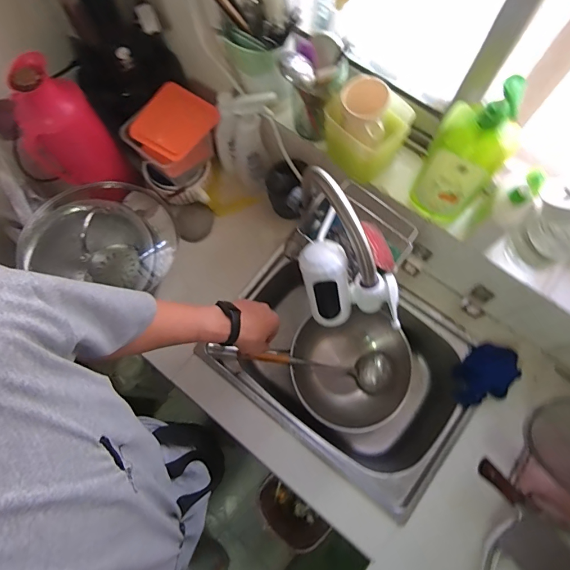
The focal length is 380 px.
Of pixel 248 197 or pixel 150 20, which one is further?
pixel 248 197

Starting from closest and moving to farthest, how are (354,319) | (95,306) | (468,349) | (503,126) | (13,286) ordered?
(13,286) < (95,306) < (503,126) < (468,349) < (354,319)

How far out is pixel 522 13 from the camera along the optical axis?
0.478 m

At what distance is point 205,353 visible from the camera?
838mm

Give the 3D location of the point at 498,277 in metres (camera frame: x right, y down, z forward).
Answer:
(0.410, -0.014, 0.739)

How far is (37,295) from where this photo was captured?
0.265 metres

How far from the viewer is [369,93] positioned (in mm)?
637

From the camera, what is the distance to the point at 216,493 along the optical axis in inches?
60.16

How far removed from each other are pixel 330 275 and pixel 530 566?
661 mm

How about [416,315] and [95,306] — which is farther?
[416,315]

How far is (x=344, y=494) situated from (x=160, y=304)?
547mm

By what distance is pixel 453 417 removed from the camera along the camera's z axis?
80.4cm

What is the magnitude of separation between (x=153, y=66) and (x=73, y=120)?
0.216 metres

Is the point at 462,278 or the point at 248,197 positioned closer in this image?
the point at 462,278

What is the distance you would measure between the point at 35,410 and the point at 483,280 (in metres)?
0.775

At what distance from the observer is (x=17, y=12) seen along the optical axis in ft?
2.400

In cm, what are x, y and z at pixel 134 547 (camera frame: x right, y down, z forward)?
(-13.1, 22.8, 33.4)

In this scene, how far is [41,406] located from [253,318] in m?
0.398

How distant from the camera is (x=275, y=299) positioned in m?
1.039

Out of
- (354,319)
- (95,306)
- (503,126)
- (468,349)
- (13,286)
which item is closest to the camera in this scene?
(13,286)

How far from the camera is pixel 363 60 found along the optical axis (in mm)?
703

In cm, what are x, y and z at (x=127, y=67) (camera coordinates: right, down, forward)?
(-31.7, -43.8, 77.5)

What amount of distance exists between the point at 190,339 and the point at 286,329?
1.619ft
